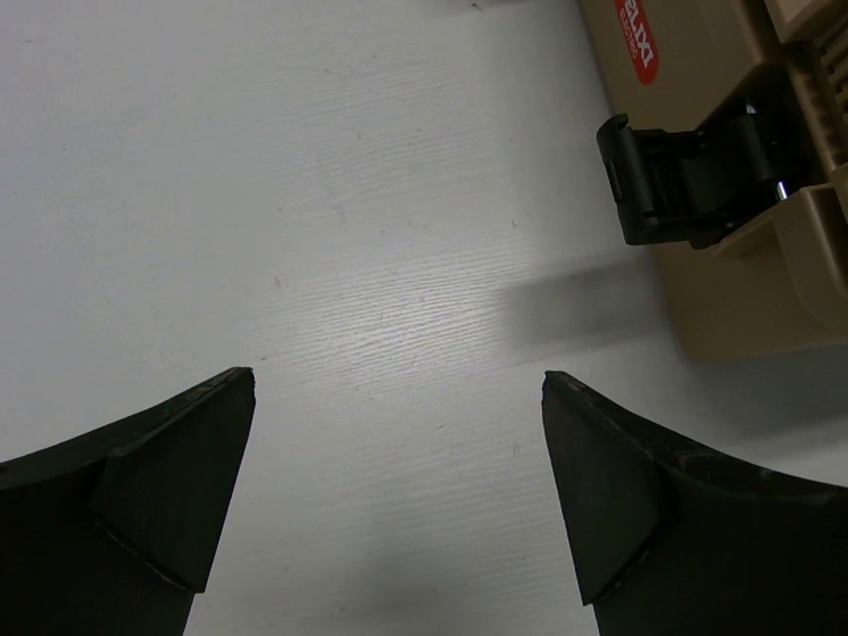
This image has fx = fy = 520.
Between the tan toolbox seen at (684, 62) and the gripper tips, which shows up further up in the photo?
the tan toolbox seen at (684, 62)
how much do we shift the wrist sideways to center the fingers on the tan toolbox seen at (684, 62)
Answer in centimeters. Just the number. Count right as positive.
+14.1
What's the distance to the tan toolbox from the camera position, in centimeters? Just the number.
26.0
